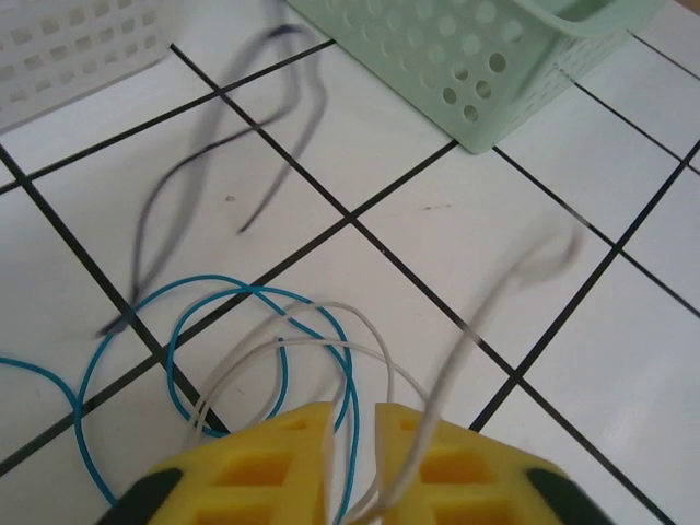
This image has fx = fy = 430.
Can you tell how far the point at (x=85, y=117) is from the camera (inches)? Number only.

8.0

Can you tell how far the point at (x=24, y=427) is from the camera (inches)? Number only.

5.5

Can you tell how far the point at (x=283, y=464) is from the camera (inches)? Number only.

2.8

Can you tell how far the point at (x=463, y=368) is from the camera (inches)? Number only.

7.0

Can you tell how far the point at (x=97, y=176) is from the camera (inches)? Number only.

7.4

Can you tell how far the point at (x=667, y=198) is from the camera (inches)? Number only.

9.8

